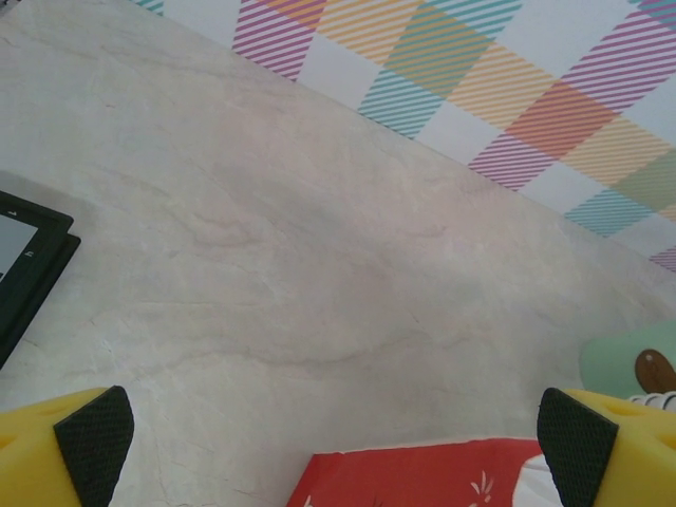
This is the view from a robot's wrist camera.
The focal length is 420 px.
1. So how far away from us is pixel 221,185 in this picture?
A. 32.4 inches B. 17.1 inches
B.
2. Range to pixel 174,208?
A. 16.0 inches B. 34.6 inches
A.
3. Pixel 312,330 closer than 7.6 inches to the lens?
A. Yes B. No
B.
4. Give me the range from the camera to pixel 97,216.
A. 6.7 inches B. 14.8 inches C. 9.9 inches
B.
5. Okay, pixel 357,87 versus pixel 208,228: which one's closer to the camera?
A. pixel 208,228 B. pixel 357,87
A.
